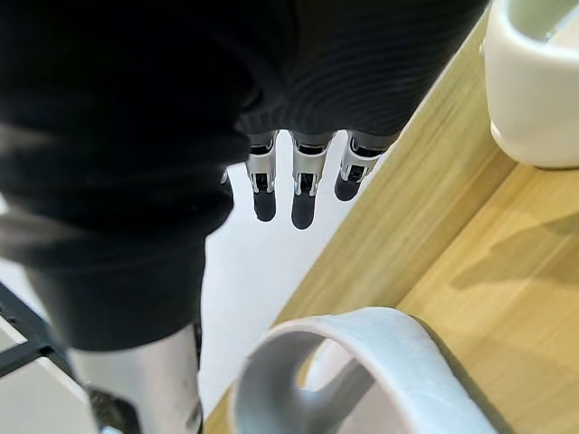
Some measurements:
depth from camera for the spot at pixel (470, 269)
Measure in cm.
14.4 cm or so.

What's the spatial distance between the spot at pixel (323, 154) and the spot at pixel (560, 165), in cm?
About 10.6 cm, straight-line.

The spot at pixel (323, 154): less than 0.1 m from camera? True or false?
false

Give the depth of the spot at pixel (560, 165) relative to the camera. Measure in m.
Approximately 0.122 m.

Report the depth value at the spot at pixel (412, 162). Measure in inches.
8.0 in, roughly.

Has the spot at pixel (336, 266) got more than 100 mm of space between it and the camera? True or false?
true

